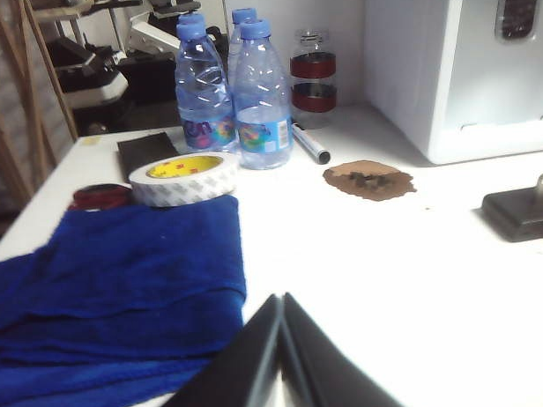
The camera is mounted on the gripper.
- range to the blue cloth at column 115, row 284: 12.4in
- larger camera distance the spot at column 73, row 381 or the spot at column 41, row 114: The spot at column 41, row 114
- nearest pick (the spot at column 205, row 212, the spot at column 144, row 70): The spot at column 205, row 212
